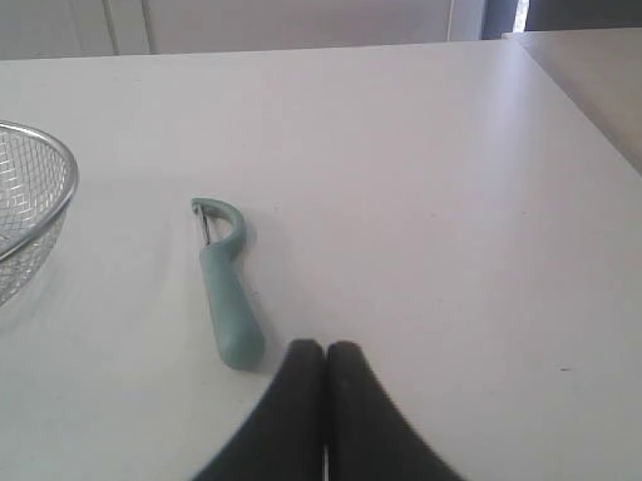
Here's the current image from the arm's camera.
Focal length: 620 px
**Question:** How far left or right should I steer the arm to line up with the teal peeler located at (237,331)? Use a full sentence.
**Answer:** To line the gripper up with the teal peeler located at (237,331), it needs to move 39 millimeters to the left.

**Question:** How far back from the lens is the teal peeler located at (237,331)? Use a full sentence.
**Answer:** The camera depth at the teal peeler located at (237,331) is 314 millimeters.

